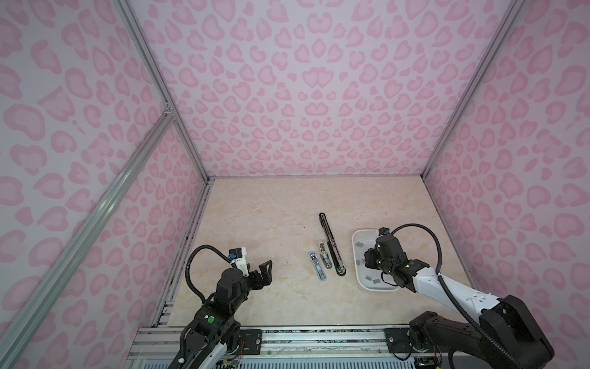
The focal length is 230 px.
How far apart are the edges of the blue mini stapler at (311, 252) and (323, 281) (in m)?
0.117
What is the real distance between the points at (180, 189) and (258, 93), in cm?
55.4
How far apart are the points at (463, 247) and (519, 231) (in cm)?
27.3
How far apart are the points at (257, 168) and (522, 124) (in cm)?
106.7
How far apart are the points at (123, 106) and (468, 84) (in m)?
1.235
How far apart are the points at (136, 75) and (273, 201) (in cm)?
69.9
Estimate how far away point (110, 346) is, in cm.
67.3
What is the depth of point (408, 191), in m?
1.183
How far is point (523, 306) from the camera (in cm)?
43.4
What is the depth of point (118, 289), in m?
0.707
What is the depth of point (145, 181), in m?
0.827
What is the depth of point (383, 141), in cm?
111.2
